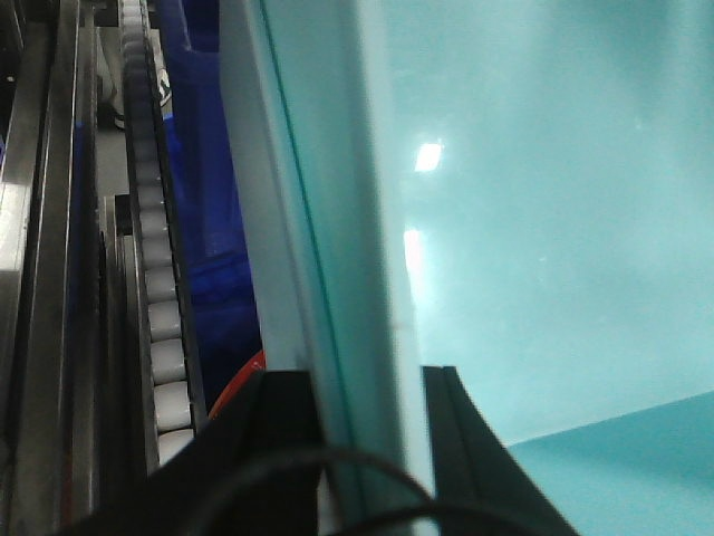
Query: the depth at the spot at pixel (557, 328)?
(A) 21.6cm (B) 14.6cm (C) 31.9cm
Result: (A) 21.6cm
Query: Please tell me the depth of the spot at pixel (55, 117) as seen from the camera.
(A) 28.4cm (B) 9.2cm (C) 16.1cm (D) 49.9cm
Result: (D) 49.9cm
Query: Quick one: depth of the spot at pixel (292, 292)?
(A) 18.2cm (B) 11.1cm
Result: (B) 11.1cm
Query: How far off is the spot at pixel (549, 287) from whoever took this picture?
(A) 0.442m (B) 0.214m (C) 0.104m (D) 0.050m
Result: (B) 0.214m
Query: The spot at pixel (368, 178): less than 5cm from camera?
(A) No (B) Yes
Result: (A) No
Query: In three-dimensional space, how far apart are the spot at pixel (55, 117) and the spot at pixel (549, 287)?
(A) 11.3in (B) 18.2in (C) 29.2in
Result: (B) 18.2in
